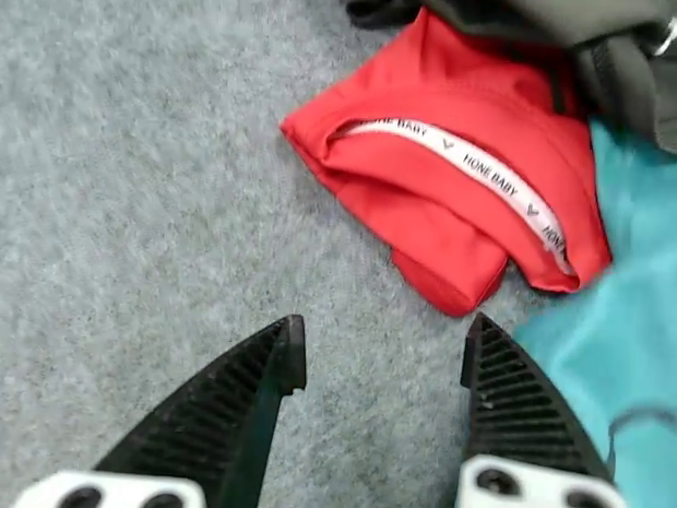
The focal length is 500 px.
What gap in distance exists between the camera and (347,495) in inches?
7.95

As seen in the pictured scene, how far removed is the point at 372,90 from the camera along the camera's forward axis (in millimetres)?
211

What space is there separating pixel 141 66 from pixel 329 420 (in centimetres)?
17.3

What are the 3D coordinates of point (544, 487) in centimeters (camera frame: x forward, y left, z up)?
(7.3, -3.0, -3.4)

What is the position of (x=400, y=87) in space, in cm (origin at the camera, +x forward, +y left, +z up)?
(21.2, -2.6, 7.1)

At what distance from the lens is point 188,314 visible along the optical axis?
8.06 inches

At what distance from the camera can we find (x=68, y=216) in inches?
8.02

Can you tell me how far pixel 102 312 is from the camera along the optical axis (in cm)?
20.0

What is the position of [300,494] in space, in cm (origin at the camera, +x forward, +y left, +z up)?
(19.9, 1.5, -9.6)

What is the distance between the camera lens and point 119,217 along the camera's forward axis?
206 millimetres

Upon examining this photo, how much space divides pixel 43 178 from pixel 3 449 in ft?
0.35

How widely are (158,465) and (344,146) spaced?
0.480ft

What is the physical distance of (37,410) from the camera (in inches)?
7.51

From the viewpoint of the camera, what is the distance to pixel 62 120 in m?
0.21

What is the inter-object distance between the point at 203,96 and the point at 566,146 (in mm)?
159

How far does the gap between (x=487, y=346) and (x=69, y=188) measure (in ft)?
0.59

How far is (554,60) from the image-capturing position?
22.3 centimetres

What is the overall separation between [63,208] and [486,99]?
0.18 meters
